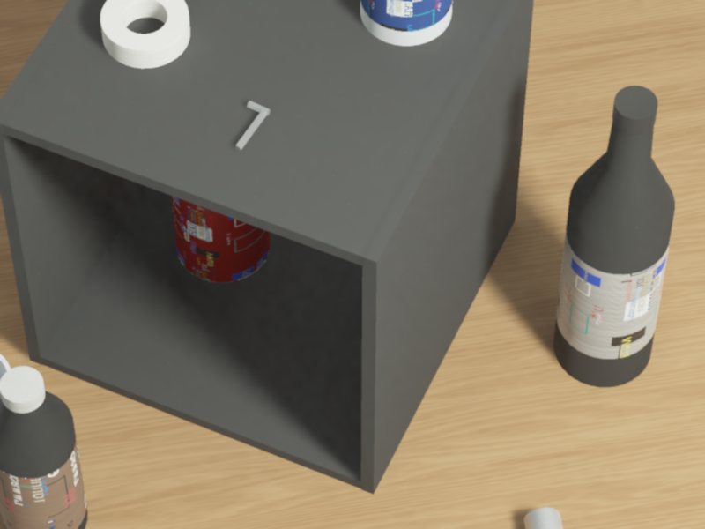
Find the real distance, not the image one, between the spot at pixel (x=367, y=505) and the hex key @ (x=254, y=124). Use centimetres. A rough figure will do.
34 centimetres

The bottle @ (x=38, y=457): more than 400 centimetres from the lens or not?
No

The spot at pixel (x=584, y=281) is how far from the camera (centimetres)? A rough figure will do.
197 centimetres

If I drew a straight line from the bottle @ (x=38, y=457) to the spot at pixel (x=228, y=278), how long would it be (centimetres)? A rough figure will do.
28 centimetres

I'm wondering how far the spot at pixel (x=466, y=100) is from the spot at pixel (x=3, y=423). Use centimetres. A rough figure will do.
39 centimetres

the depth at the hex key @ (x=254, y=124) (centimetres)? A rough figure will do.
184 centimetres

Camera distance of the spot at pixel (x=162, y=175) (centimetres)? A rough figure will do.
182 centimetres

How far from the camera would you say the spot at pixel (x=228, y=278) is (centimetres)? A rough figure will do.
211 centimetres

